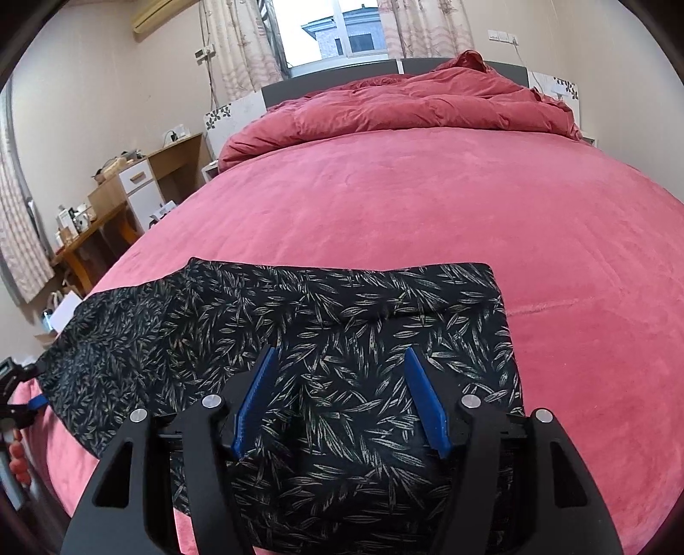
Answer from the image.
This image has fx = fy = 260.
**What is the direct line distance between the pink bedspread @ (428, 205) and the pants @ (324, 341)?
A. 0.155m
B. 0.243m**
B.

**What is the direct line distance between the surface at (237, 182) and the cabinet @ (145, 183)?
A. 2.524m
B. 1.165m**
B.

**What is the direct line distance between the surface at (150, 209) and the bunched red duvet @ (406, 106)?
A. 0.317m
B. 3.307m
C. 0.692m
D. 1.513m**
D.

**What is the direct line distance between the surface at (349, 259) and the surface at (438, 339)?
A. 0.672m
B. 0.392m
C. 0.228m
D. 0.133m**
D.

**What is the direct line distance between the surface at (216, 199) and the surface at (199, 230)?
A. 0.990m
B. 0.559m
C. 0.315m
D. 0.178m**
D.

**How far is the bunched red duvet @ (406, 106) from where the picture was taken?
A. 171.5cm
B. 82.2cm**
B.

